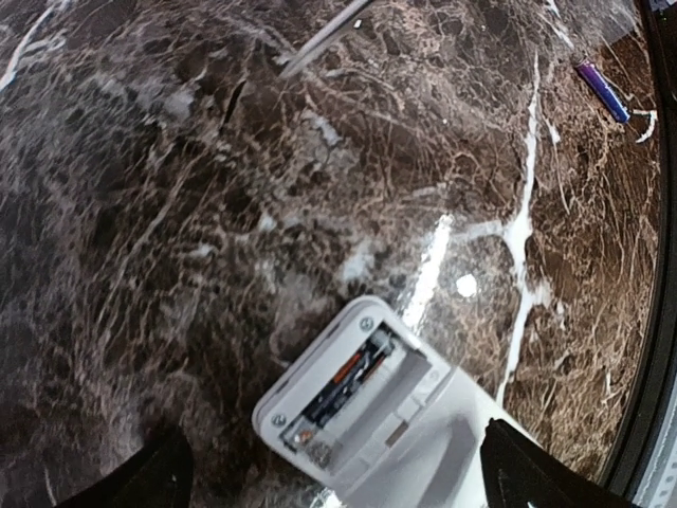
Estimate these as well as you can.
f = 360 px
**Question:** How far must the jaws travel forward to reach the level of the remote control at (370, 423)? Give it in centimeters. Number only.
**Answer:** 0.5

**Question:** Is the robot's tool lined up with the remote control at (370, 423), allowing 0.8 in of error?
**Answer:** yes

